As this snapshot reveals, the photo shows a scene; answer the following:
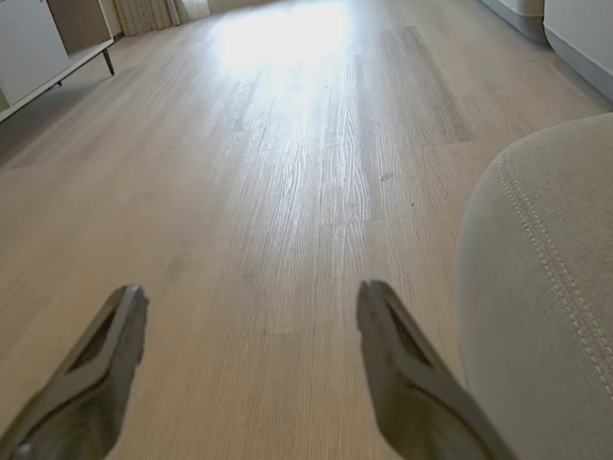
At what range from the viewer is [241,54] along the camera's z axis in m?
2.241

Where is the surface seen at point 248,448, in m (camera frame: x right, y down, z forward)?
(-0.071, 0.266, 0.643)

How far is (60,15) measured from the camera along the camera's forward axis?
1964mm

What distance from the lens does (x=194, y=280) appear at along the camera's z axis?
94.5cm

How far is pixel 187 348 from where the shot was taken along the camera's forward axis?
80.0 centimetres

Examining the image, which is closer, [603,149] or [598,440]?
[598,440]

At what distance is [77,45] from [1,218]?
108.5 cm

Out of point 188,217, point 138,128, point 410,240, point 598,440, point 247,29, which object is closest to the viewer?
point 598,440

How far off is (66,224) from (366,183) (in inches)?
28.40

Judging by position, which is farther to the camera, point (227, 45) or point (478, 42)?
point (227, 45)

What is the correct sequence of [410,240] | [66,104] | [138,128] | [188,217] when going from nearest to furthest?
[410,240], [188,217], [138,128], [66,104]

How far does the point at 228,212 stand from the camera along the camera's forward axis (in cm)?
112.7

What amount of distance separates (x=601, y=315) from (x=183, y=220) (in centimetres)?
93.8

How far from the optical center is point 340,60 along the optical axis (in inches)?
74.30

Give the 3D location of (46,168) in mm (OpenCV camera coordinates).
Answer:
(-821, -192, 1579)

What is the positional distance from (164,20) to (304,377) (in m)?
2.989

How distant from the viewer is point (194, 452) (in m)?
0.648

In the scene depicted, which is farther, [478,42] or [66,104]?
[66,104]

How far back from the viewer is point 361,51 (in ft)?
6.302

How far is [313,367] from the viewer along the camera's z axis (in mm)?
732

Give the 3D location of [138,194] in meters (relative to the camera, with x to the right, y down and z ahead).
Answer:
(-0.421, -0.088, 1.287)

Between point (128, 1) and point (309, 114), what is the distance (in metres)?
2.208

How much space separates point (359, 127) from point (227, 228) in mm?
491
